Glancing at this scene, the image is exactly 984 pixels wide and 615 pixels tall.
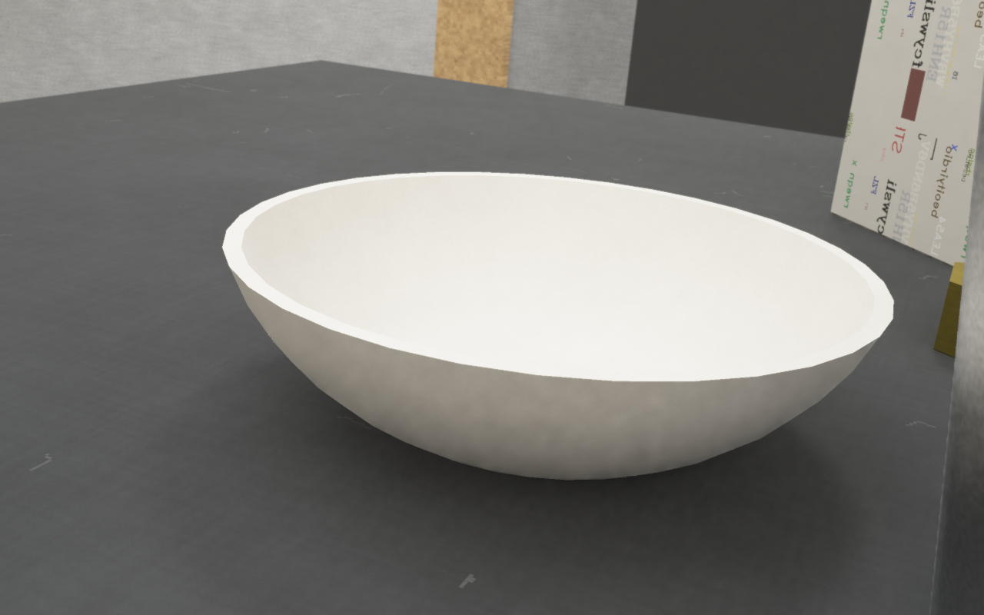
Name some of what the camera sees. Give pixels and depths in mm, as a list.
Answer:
- bowl [555,310]: 231 mm

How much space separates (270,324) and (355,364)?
0.78 inches

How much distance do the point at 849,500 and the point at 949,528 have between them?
0.182ft

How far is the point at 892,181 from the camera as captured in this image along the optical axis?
0.34 m

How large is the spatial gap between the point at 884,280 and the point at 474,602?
0.20m

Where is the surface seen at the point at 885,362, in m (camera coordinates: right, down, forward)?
(0.088, 0.012, 0.237)

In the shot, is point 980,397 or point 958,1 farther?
point 958,1

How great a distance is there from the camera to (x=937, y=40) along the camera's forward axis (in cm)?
31.6

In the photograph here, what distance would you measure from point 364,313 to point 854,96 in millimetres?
215

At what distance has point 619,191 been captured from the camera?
0.24 meters

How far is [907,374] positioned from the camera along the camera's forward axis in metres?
0.23

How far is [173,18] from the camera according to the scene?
8.416 ft

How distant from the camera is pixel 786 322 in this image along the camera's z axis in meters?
0.20

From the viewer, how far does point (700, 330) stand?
0.713 ft

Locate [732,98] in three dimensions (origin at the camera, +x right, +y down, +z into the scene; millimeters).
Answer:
(328, -286, 1440)

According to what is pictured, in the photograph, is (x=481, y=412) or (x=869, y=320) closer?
(x=481, y=412)

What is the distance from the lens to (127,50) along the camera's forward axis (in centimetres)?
259.1

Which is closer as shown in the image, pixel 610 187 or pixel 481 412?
pixel 481 412
